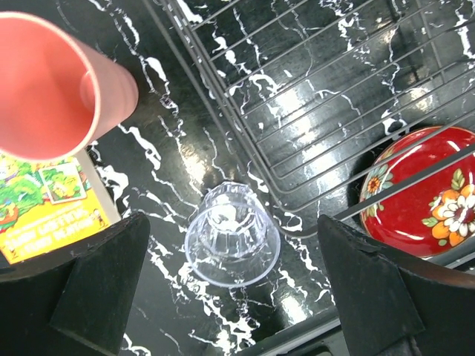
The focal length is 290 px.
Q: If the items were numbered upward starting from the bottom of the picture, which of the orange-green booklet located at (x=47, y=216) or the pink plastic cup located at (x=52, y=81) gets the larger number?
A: the pink plastic cup
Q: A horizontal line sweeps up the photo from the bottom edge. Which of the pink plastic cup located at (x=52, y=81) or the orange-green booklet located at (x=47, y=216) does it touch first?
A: the orange-green booklet
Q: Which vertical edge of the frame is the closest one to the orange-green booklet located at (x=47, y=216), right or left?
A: left
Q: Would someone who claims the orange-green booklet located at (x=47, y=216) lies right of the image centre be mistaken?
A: yes
